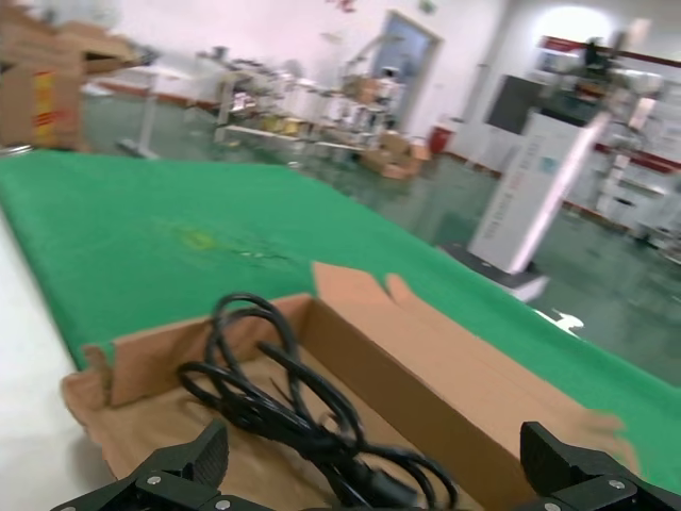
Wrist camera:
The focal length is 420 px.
Guess how far the spot at (630, 192) is from the lens. Measure in centimeters. No need to be exact. Digits only. Answer: 526
distance from the spot at (540, 208) to the spot at (448, 91) (centimeters)? No need to be exact. Digits only. Answer: 476
How far does the spot at (268, 396) lie from the point of view of this shot (centimeters)? No need to be exact. Digits only. Answer: 27
I want to know how far the spot at (62, 210) is from the camera. Measure in centimeters. No need to be exact. Digits only. Answer: 48
The spot at (448, 91) is further than the spot at (624, 283) by how much (centimeters)? No need to be exact. Digits only. Answer: 256
Compare the spot at (540, 208) with the spot at (652, 220): which one is closer to the camera? Answer: spot at (540, 208)
Please give distance of the spot at (630, 192) from the spot at (268, 396). Measure in centimeters. No need to be exact. Digits only. Answer: 629
